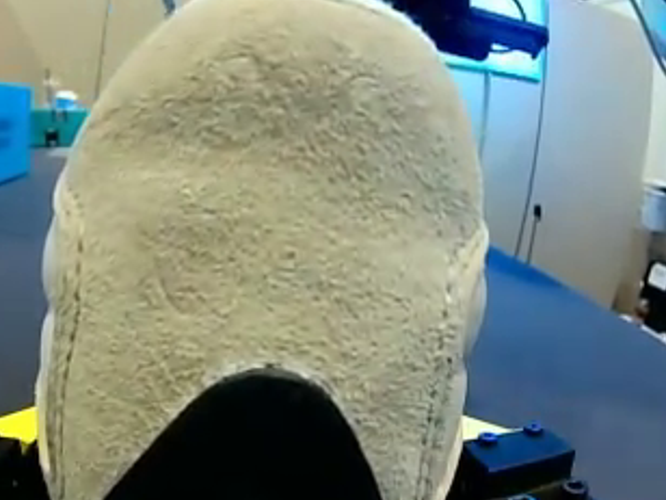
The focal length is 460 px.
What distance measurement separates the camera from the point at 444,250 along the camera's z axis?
0.214ft

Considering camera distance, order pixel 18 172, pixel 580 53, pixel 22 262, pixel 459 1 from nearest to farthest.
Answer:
pixel 459 1
pixel 22 262
pixel 18 172
pixel 580 53

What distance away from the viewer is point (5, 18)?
1940mm

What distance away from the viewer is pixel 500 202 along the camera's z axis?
2330 mm

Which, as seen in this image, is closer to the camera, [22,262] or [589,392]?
[589,392]

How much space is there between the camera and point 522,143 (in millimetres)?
2260

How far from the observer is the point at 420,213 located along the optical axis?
0.209 feet

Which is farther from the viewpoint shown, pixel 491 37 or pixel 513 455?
pixel 491 37

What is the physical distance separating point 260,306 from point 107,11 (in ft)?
8.554

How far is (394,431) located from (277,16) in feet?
0.192

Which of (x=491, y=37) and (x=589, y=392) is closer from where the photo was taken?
(x=491, y=37)

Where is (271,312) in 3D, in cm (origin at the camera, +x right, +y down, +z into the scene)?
(-0.8, 0.8, 5.7)

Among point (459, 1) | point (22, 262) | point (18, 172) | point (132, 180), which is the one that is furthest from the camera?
point (18, 172)

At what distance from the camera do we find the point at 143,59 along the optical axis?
0.056m

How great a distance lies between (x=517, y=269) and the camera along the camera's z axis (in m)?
0.461

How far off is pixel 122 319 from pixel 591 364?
0.933 feet

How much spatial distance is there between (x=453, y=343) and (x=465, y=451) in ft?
0.100

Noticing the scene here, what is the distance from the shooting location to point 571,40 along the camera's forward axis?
2123mm

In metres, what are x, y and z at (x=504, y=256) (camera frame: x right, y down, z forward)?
(0.203, 0.009, 0.511)

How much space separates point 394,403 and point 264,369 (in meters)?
0.019

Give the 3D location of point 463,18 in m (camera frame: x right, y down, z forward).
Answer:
(0.053, -0.086, 0.154)

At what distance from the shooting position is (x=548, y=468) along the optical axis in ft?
0.236

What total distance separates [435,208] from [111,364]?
1.95 inches
